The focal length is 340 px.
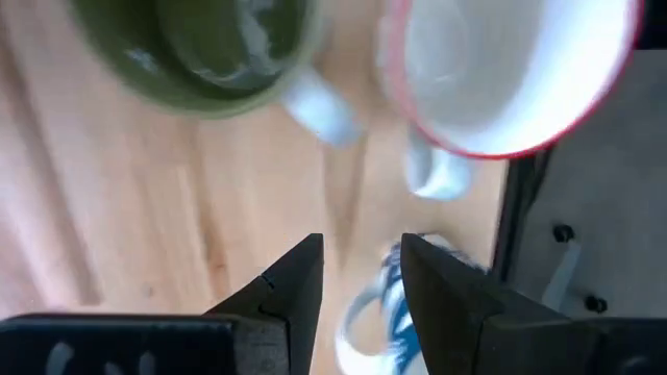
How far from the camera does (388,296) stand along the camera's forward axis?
21.5 cm

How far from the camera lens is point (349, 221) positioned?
9.95 inches

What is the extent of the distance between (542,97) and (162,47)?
189 millimetres

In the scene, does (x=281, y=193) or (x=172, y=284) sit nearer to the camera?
(x=281, y=193)

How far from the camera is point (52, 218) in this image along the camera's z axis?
0.791ft

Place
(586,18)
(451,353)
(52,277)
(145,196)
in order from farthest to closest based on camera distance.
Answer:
(52,277) → (145,196) → (586,18) → (451,353)

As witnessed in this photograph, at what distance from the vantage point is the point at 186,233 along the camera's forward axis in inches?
9.85

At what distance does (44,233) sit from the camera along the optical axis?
0.245m

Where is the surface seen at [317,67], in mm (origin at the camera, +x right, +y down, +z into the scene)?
(-12, -78, 212)

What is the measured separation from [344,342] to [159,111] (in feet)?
0.605

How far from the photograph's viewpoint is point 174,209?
0.798 feet

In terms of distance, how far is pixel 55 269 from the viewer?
25.6 centimetres

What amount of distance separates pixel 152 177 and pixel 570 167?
0.329 metres

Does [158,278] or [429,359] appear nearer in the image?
[429,359]

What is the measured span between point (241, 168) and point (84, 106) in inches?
4.13

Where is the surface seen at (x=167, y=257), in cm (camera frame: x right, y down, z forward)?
(-12.9, 5.2, 25.7)

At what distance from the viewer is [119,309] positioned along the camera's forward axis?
0.273 metres
